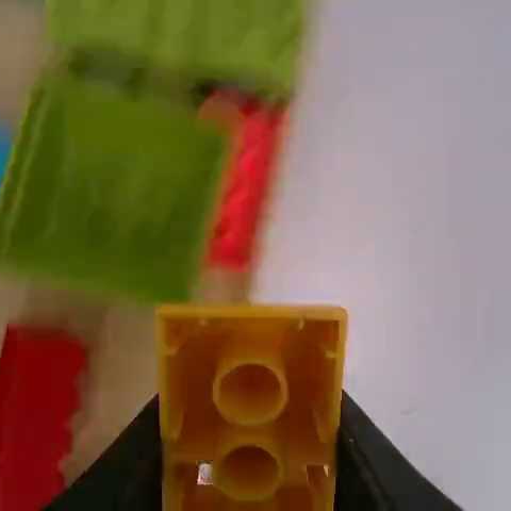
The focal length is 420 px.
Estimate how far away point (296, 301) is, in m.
0.172
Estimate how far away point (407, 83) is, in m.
0.172
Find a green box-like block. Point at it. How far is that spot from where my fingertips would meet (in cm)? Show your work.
Where the fingertips would meet: pixel (249, 410), depth ≈ 9.5 cm
Green box-like block: pixel (109, 192), depth ≈ 13.2 cm
Ahead = object depth − fingertip depth = 13.2 − 9.5 = 3.7 cm
Right of the fingertips ≈ -4.4 cm
Down from the fingertips ≈ -5.6 cm
Straight-line distance = √(ahead² + right² + down²) = √(3.7² + (-4.4)² + (-5.6)²) = 8.0 cm
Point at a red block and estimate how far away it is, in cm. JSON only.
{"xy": [36, 399], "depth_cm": 13.9}
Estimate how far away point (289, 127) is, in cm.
16.8
